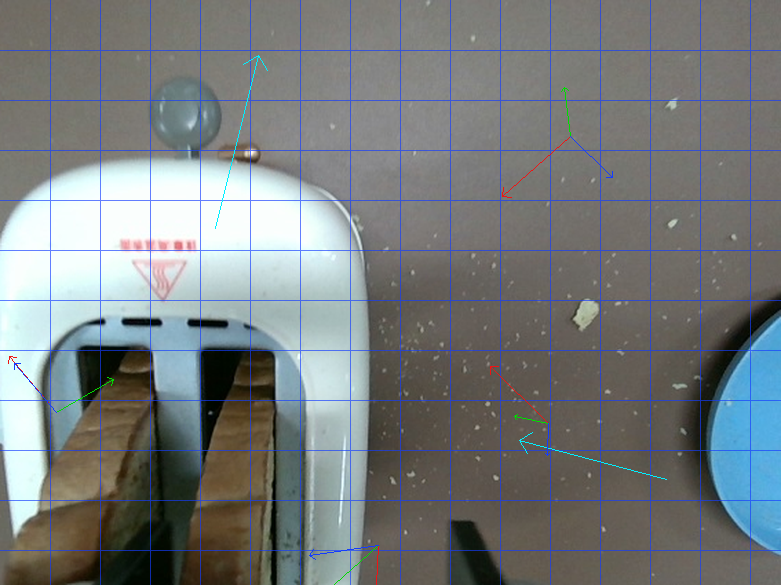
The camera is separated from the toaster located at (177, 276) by 0.168 m.
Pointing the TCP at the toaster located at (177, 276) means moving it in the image up.
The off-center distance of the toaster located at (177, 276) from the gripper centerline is 0.042 m to the left.
